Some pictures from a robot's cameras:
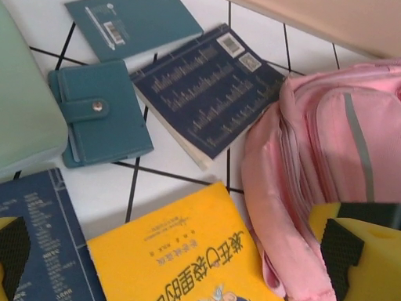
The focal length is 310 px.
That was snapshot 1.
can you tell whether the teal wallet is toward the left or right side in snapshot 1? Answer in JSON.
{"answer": "left"}
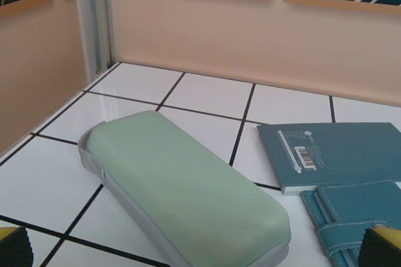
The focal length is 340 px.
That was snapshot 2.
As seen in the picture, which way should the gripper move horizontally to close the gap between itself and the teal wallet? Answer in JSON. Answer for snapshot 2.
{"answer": "right"}
